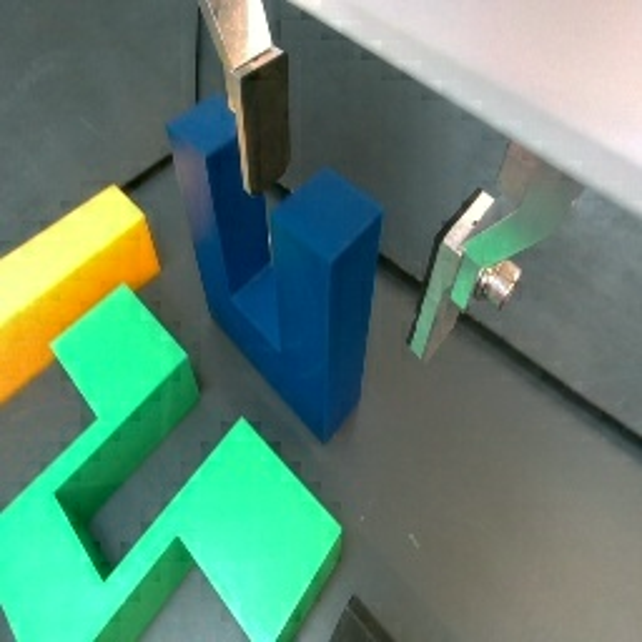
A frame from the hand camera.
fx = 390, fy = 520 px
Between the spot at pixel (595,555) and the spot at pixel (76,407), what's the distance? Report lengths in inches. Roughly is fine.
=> 11 in.
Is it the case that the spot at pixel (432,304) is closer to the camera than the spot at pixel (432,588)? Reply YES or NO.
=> YES.
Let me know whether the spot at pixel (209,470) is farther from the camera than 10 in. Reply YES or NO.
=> NO.
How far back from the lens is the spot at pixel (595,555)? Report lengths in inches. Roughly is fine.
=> 7 in.
